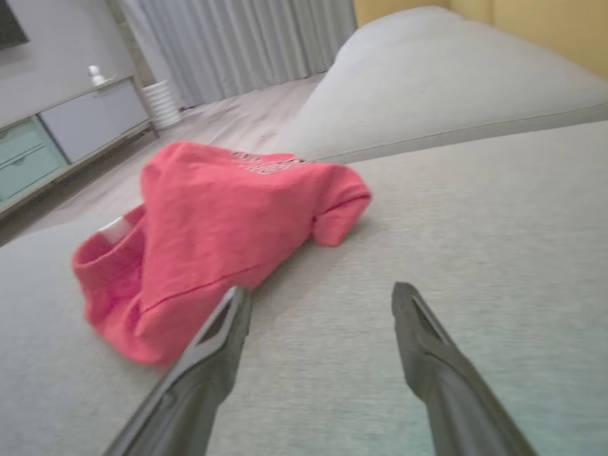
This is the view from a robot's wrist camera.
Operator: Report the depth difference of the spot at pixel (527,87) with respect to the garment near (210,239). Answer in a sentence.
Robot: Seen from the camera, the spot at pixel (527,87) lies further off than the garment near (210,239) by about 0.312 m.
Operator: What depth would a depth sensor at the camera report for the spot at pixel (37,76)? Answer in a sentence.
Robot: The camera's distance to the spot at pixel (37,76) comes out to 2.452 m.
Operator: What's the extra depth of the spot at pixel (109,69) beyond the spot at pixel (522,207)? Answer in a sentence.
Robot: The additional distance from the camera to the spot at pixel (109,69), beyond the spot at pixel (522,207), is 2.829 m.
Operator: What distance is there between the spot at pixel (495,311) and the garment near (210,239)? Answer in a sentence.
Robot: The estimated distance from the garment near (210,239) to the spot at pixel (495,311) is 0.152 m.
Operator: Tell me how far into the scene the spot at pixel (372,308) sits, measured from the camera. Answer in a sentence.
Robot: The estimated depth of the spot at pixel (372,308) from the camera is 0.183 m.
